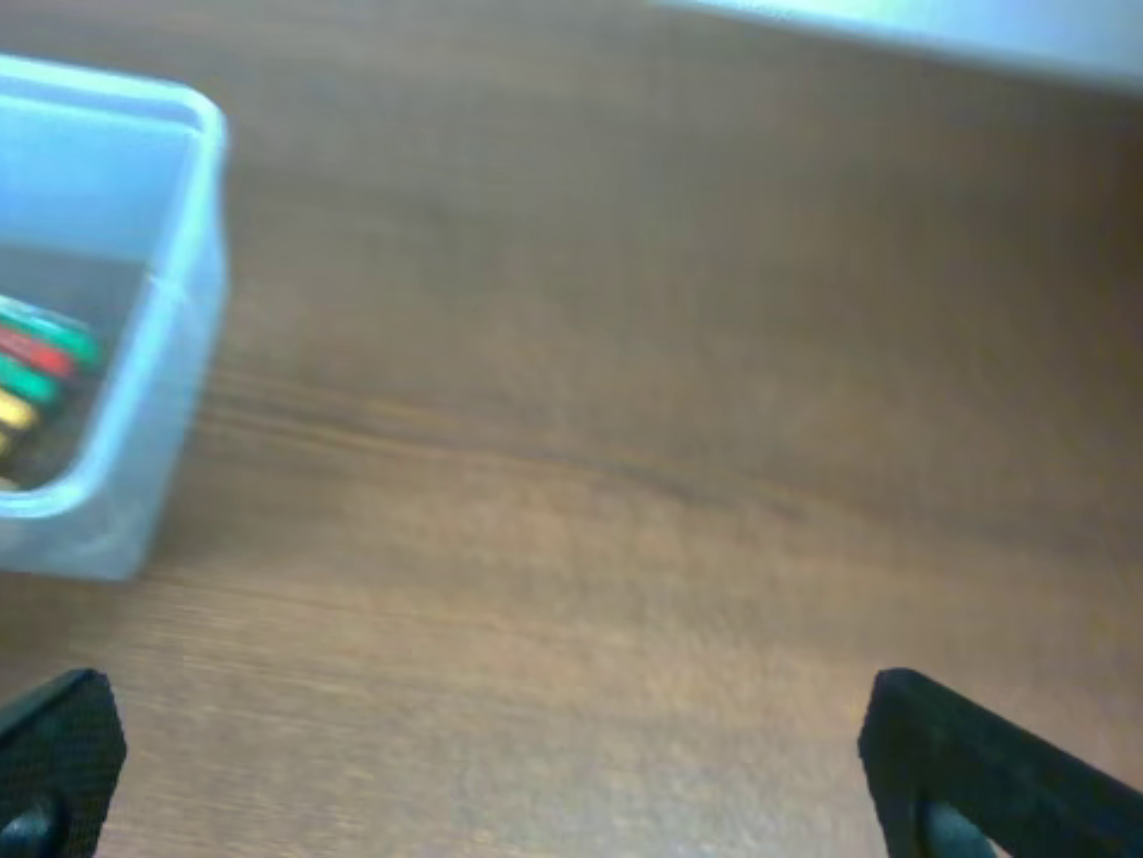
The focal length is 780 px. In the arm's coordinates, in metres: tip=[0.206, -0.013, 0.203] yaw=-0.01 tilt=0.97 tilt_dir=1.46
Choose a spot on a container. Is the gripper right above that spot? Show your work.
Container: pixel (41, 158)
Going straight down, the gripper lands at: (392, 823)
Gap right in the image ≈ -0.172 m
Gap up in the image ≈ 0.247 m
Image right, in the arm's axes = (cos(yaw), sin(yaw)) = (cos(-0.01), sin(-0.01)) = (1.000, -0.010)
Image up, in the arm's axes = (-sin(yaw), cos(yaw)) = (0.010, 1.000)
Move = gap right × image right + gap up × image up = -0.172 × (1.000, -0.010) + 0.247 × (0.010, 1.000) = (-0.170, 0.249) m
New position = tip + move = (0.206, -0.013) + (-0.170, 0.249) = (0.036, 0.236) m
Distance to move = √((-0.170)² + 0.249²) = 0.301 m
Lined up (within 0.02 m)? 0.301 ≥ 0.02, so no
